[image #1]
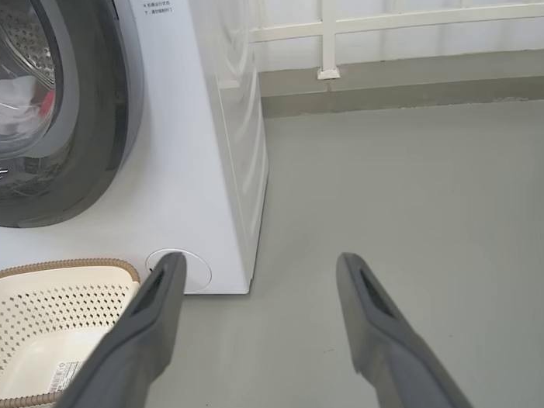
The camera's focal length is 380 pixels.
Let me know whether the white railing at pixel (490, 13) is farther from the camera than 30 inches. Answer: Yes
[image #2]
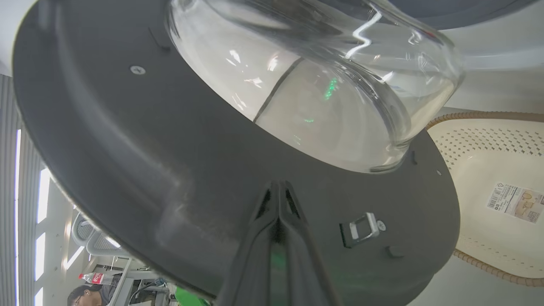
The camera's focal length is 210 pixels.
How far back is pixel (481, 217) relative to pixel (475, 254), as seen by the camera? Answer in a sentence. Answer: Relative to the camera, pixel (481, 217) is deeper than pixel (475, 254) by 2.4 inches.
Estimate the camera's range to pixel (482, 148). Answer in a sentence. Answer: The estimated depth of pixel (482, 148) from the camera is 14.5 inches.
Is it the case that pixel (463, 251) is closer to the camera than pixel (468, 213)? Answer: Yes
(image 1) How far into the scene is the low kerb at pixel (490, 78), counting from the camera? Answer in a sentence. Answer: The camera sees the low kerb at pixel (490, 78) at a depth of 47.4 inches.
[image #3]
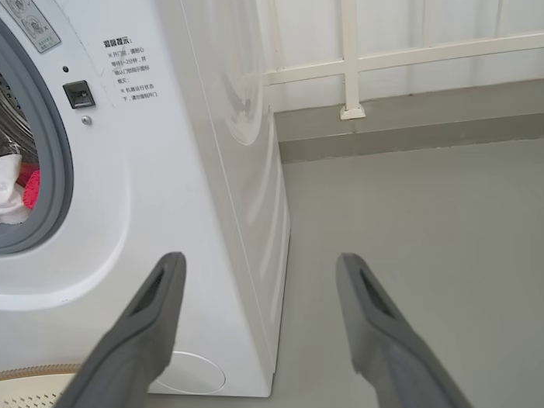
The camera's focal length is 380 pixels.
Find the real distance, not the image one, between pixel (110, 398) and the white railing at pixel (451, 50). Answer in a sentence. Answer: As the crow flies, pixel (110, 398) to the white railing at pixel (451, 50) is 52.1 inches.
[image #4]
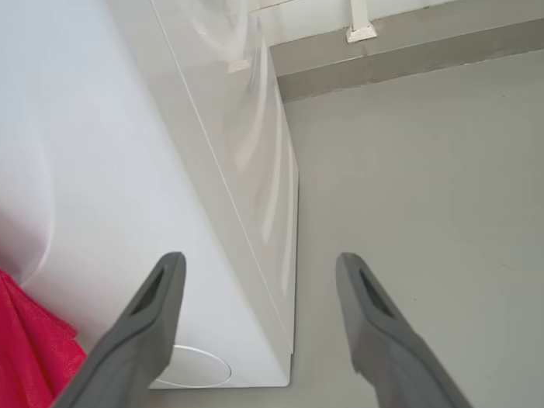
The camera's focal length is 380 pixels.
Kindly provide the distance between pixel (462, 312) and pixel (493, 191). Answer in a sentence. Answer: The vector from pixel (462, 312) to pixel (493, 191) has a length of 9.5 inches.
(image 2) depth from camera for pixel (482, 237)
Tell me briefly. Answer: The z-distance from the camera to pixel (482, 237) is 14.7 inches.
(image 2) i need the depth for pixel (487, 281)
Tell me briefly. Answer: The photo places pixel (487, 281) at a depth of 15.7 inches.
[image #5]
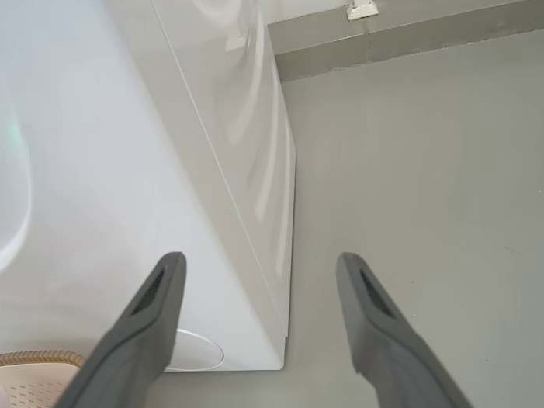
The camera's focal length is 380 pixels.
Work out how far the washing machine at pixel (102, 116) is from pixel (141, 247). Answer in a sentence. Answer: The Euclidean distance from the washing machine at pixel (102, 116) to pixel (141, 247) measures 4.4 inches.
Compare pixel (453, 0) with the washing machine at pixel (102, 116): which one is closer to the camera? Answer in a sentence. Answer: Of pixel (453, 0) and the washing machine at pixel (102, 116), the camera is closer to the washing machine at pixel (102, 116).
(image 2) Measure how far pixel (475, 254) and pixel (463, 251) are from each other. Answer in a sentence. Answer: Measured point to point, pixel (475, 254) and pixel (463, 251) are 0.7 inches apart.
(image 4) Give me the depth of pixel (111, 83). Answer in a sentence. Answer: Seen from the camera, pixel (111, 83) lies at a depth of 8.0 inches.
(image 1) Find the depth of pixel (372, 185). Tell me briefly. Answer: Pixel (372, 185) has a depth from the camera of 36.6 inches.
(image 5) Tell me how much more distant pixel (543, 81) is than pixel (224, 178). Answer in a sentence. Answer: The depth of pixel (543, 81) exceeds that of pixel (224, 178) by 17.8 inches.
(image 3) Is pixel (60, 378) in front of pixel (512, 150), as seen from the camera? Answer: Yes
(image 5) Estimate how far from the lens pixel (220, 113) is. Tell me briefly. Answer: Looking through the camera, pixel (220, 113) is about 12.5 inches away.
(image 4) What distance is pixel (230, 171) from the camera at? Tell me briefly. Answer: Pixel (230, 171) lies at roughly 12.8 inches from the camera.
